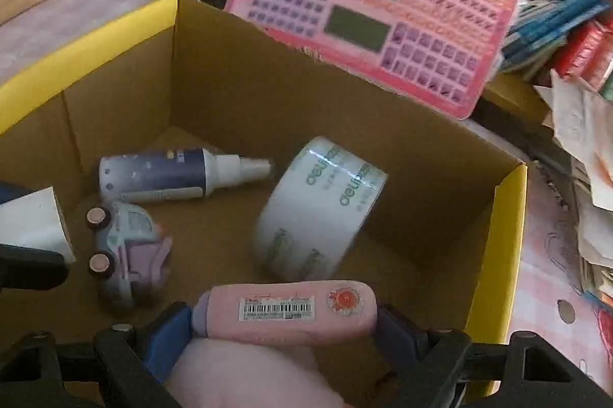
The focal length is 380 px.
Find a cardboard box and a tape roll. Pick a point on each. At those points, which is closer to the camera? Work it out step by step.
Cardboard box: at (178, 72), depth ≈ 25.6 cm
Tape roll: at (325, 195), depth ≈ 18.3 cm
Compare the depths: 18.3 < 25.6
Closer: tape roll
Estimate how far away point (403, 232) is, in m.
0.25
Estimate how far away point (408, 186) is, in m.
0.22
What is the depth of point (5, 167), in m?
0.16
